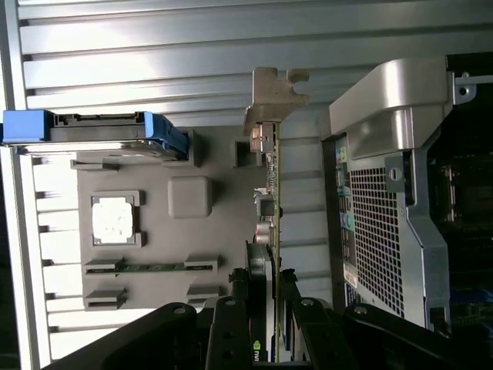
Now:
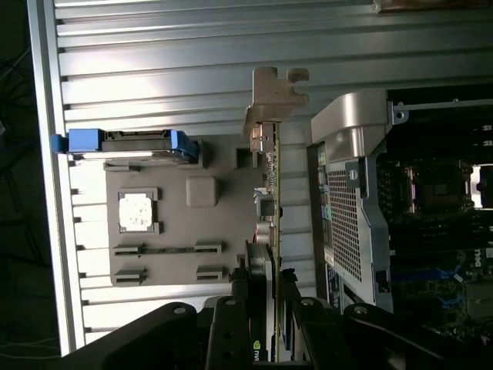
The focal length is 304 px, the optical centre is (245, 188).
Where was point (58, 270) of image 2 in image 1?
[19, 290]
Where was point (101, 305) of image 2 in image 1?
[72, 332]
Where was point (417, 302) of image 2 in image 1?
[456, 330]
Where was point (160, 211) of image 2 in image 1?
[143, 219]
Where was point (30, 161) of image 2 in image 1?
hidden
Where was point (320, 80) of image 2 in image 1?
[337, 60]
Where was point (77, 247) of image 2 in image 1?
[43, 261]
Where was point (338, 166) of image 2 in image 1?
[367, 164]
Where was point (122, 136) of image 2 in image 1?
[78, 121]
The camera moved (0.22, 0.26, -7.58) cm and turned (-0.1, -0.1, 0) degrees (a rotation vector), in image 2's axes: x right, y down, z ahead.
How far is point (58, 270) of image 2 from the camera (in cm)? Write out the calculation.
Same point in image 1: (19, 290)
Lens distortion: small
Without the rotation = (19, 290) rotated by (0.1, 0.1, 0) degrees = (20, 289)
Shift in x = 20 - 58 = -38 px
Pixels from centre = 20 - 245 = -225 px
Depth = (focal length · move right - pixels from centre · move ahead) / shift = (304 · 0.22 - (-225) · (-7.58)) / (-38) = (66.88 - 1705.5) / (-38) = -1638.62 / (-38) = 43.1 cm
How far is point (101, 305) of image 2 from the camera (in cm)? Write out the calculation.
Same point in image 1: (72, 332)
Lens distortion: small
Without the rotation = (72, 332) rotated by (0.1, 0.1, 0) degrees = (73, 331)
Shift in x = 73 - 101 = -28 px
Pixels from centre = 73 - 245 = -172 px
Depth = (focal length · move right - pixels from centre · move ahead) / shift = (304 · 0.22 - (-172) · (-7.58)) / (-28) = (66.88 - 1303.76) / (-28) = -1236.88 / (-28) = 44.2 cm
